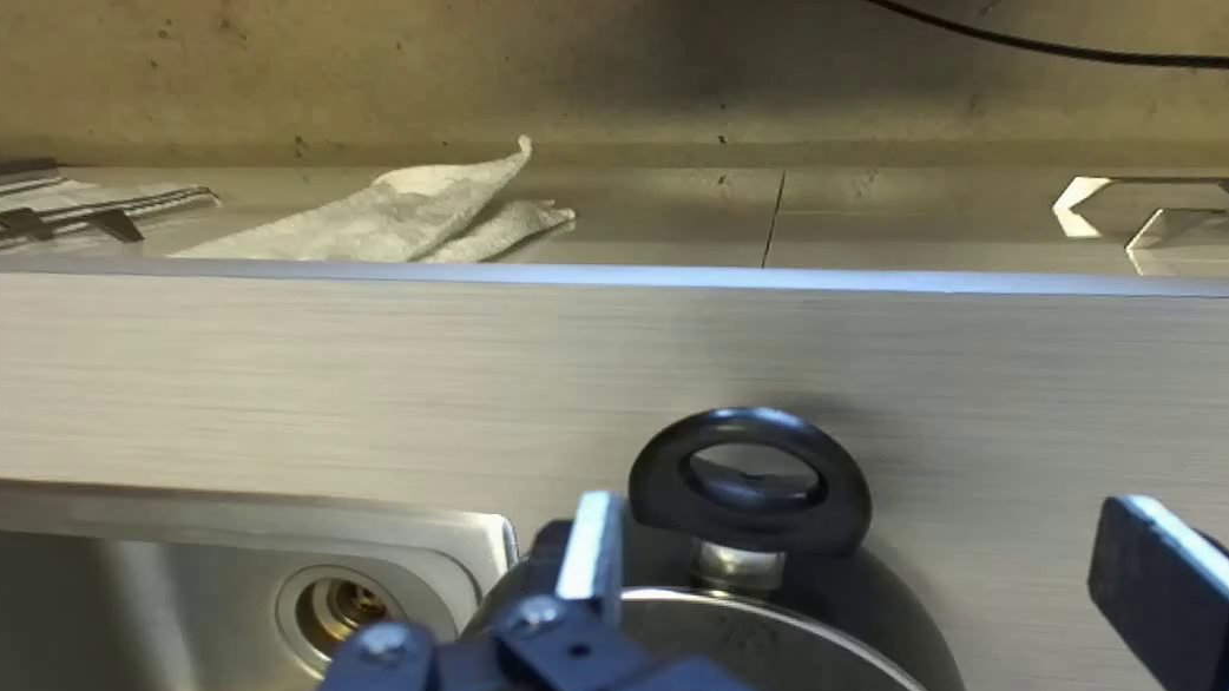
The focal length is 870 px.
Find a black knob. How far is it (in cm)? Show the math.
Position in the image: (750, 511)
Edge pixels: (631, 469), (867, 487)
Size in pixels = √((867 − 631)² + (487 − 469)²) = 237 px
True size ≈ 7.8 cm
Depth = focal length × true size ÷ size in pixels = 870 × 7.8 ÷ 237 = 28.6 cm
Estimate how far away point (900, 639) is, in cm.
32.0
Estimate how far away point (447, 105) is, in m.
1.160
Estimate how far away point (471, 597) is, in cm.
44.1
